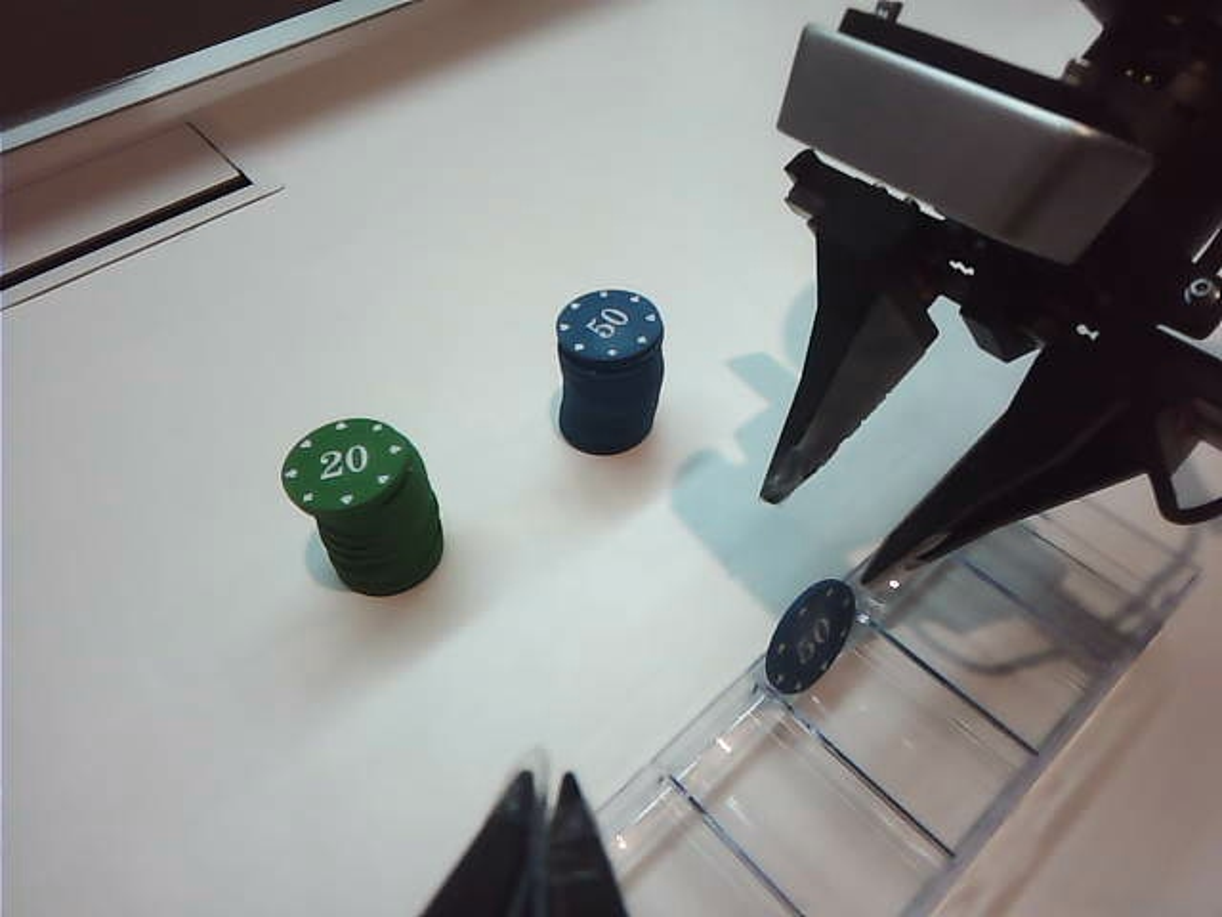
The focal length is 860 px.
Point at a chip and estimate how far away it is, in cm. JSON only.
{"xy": [812, 637], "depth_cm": 25.7}
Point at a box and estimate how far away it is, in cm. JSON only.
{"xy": [955, 767], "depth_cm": 25.3}
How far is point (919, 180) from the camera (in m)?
0.162
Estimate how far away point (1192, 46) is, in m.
0.195
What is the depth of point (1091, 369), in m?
0.201
